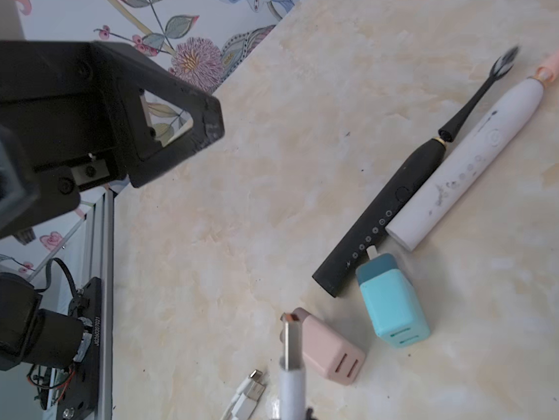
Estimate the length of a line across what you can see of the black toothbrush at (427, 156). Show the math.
Actual size ~ 21.5 cm
Edge pixels: (323, 288), (516, 46)
Size in the image = sqrt((516 - 323)**2 + (288 - 46)**2) = 310 px
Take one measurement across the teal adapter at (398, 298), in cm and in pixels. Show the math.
Actual size ~ 2.9 cm
Edge pixels: (367, 310), (415, 292)
Size in the image = sqrt((415 - 367)**2 + (310 - 292)**2) = 51 px
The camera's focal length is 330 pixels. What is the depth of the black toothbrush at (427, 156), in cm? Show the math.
Depth = focal length * actual size / size in the image = 330 * 21.5 / 310 = 22.9 cm
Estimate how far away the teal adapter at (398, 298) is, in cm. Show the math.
Depth = focal length * actual size / size in the image = 330 * 2.9 / 51 = 18.8 cm
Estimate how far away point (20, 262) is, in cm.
67.4
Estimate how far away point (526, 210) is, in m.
0.205
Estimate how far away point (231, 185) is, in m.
0.404
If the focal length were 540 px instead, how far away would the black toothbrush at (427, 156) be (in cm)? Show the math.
Depth = focal length * actual size / size in the image = 540 * 21.5 / 310 = 37.5 cm
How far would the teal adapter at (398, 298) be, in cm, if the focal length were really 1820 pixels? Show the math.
Depth = focal length * actual size / size in the image = 1820 * 2.9 / 51 = 103.5 cm
